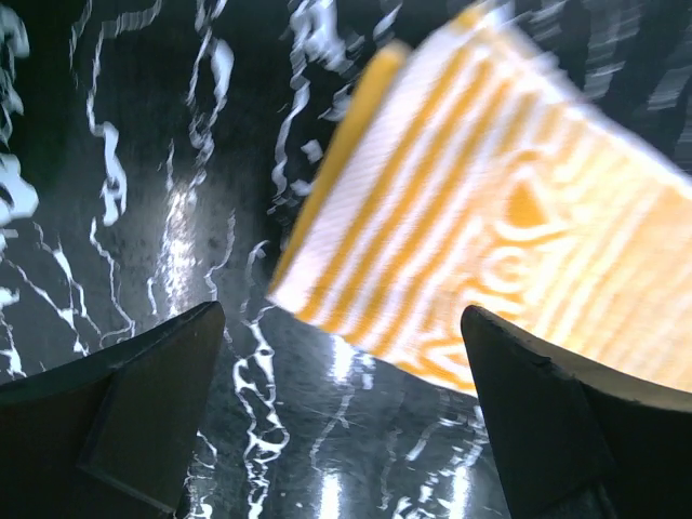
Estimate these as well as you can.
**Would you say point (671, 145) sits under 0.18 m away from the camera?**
No

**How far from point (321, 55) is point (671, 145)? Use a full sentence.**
The Euclidean distance from point (671, 145) to point (321, 55) measures 0.236 m.

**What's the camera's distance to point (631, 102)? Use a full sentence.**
The depth of point (631, 102) is 0.264 m.

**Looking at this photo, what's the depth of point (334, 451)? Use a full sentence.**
In this image, the depth of point (334, 451) is roughly 0.292 m.

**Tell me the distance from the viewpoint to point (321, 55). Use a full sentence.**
The distance from the camera to point (321, 55) is 0.232 m.

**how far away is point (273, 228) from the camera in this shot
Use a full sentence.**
Seen from the camera, point (273, 228) lies at a depth of 0.250 m.

